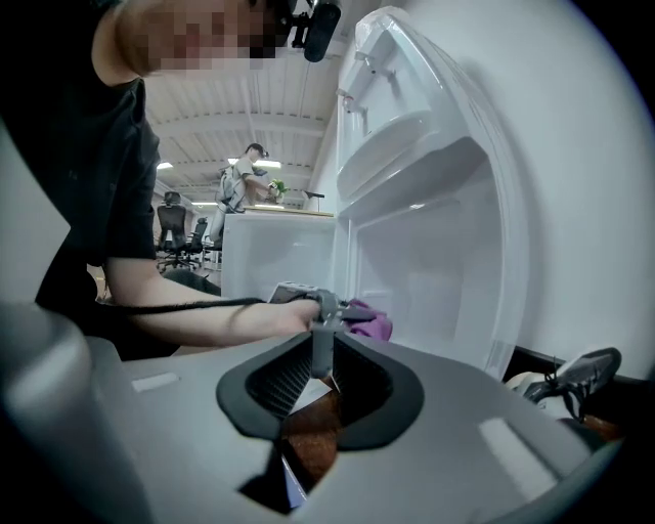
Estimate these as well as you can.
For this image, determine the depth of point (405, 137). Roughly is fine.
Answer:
0.13 meters from the camera.
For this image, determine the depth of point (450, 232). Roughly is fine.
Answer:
0.14 meters from the camera.
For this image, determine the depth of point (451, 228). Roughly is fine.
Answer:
0.14 meters from the camera.
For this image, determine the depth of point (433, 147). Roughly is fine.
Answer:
0.11 meters from the camera.
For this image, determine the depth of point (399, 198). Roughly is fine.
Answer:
0.20 meters from the camera.
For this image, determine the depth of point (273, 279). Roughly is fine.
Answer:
0.36 meters from the camera.
